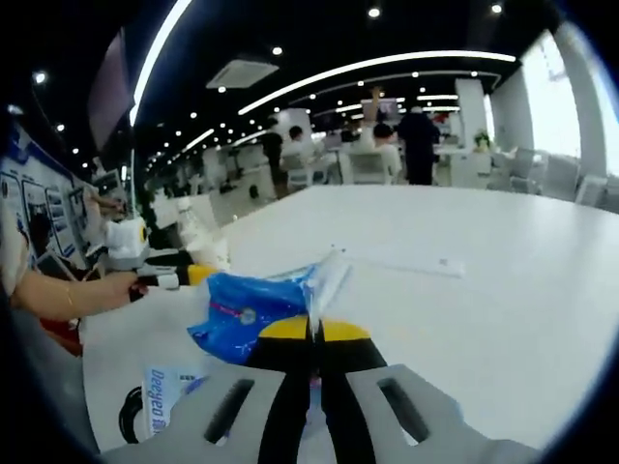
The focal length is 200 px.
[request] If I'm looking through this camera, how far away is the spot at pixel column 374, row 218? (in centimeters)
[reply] 54 centimeters
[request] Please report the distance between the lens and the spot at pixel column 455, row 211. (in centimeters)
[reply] 48 centimeters
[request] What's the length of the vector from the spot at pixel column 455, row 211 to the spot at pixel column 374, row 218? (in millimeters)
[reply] 244 millimeters
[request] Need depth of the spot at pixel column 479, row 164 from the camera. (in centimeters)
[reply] 194 centimeters
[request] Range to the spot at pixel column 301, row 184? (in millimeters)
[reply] 2904 millimeters
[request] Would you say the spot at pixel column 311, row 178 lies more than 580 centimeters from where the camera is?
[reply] no
